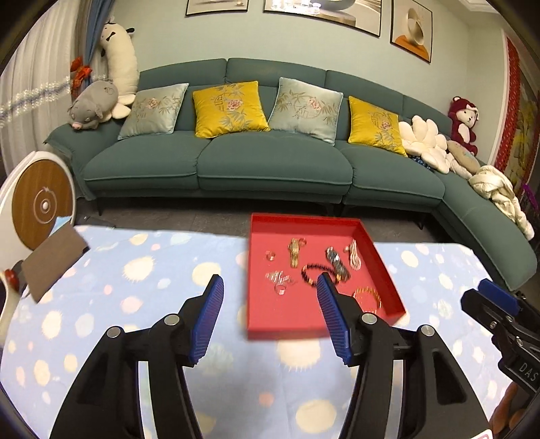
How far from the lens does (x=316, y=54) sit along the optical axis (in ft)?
3.726

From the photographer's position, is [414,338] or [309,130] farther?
[309,130]

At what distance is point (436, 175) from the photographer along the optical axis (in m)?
1.011

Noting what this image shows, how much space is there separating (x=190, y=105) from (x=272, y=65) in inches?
24.77

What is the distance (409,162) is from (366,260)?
1008mm

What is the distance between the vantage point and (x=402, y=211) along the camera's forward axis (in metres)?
1.337

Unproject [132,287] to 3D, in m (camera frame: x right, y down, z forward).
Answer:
(-0.242, 0.105, 0.296)

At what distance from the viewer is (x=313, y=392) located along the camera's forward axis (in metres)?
0.205

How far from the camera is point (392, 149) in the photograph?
1.102 m

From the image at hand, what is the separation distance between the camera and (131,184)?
2.685ft

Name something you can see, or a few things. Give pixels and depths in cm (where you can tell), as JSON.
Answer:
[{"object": "red tray", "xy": [260, 304], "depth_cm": 31.0}, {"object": "dark bead bracelet", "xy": [312, 266]}, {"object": "gold bangle", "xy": [368, 294]}, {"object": "green sofa", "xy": [270, 169], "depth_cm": 85.1}, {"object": "brown flat pouch", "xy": [51, 262]}, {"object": "gold watch", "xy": [294, 252], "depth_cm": 40.0}]

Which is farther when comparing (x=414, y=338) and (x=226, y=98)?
(x=226, y=98)

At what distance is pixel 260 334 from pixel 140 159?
37.13 inches

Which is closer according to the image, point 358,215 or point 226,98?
point 226,98

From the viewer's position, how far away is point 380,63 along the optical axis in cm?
112.8

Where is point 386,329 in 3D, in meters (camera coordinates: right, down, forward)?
(0.045, 0.040, 0.065)

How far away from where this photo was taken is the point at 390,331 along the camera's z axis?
2.53 inches

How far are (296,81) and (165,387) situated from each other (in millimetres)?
1451
